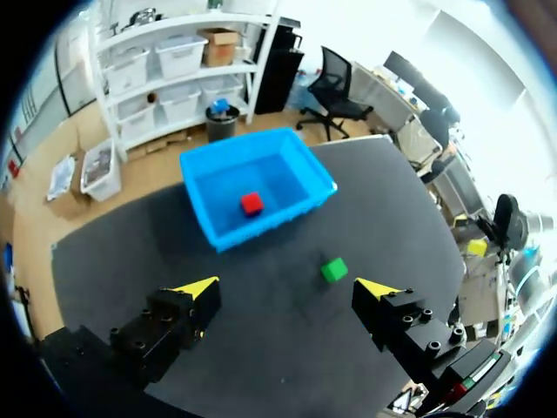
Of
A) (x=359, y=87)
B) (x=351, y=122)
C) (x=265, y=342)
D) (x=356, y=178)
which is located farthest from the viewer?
(x=359, y=87)

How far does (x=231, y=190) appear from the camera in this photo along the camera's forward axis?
0.329m

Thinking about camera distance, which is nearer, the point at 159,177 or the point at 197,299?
the point at 197,299

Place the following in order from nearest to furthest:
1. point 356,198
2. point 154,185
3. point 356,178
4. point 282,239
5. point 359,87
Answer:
1. point 282,239
2. point 356,198
3. point 356,178
4. point 154,185
5. point 359,87

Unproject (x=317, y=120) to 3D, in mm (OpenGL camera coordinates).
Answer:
(305, 917, -1644)

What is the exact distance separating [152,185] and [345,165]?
3.944 ft

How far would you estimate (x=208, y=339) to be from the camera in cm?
20.9

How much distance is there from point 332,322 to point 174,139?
4.939ft

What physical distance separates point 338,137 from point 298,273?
5.922 feet

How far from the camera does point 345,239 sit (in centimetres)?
35.9

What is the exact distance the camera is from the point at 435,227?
1.628 feet

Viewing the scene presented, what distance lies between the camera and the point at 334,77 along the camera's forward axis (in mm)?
1132

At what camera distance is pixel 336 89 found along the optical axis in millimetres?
1208

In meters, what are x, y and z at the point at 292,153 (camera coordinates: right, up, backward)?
(0.013, 0.124, -0.370)

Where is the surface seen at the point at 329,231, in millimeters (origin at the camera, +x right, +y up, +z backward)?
(85, -36, -357)

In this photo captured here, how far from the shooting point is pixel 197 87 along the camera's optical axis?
39.33 inches

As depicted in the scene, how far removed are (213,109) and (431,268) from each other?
1.464 metres

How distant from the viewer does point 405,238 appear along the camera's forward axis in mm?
421

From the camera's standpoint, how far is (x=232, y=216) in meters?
0.311

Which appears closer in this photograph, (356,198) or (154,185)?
(356,198)

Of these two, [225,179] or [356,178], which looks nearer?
[225,179]

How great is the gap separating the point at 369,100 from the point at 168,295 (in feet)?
10.315

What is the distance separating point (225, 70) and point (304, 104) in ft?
3.408
